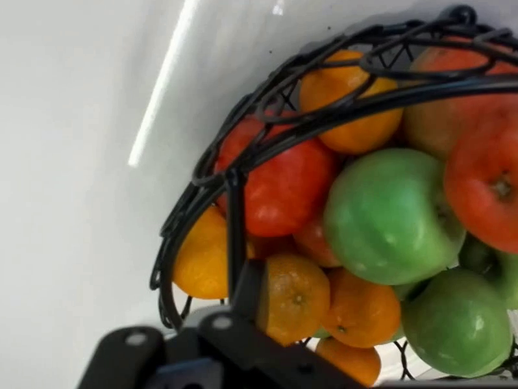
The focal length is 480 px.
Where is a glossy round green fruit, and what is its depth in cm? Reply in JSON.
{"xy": [394, 214], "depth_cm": 22.0}
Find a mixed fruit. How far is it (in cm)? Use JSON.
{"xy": [363, 310], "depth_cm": 30.0}
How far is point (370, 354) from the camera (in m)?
0.353
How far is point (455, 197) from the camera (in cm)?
20.3
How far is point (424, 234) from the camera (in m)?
0.221
